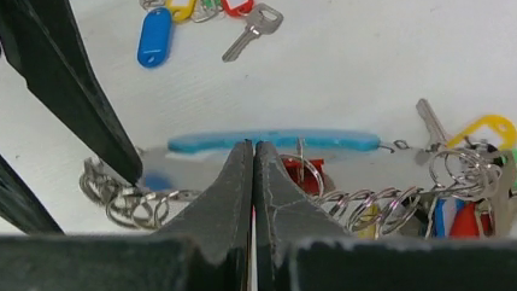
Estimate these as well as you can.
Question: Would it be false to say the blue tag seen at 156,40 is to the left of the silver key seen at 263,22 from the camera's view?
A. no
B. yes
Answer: A

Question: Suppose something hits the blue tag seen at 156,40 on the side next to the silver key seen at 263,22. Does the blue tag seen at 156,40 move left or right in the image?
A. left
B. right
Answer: A

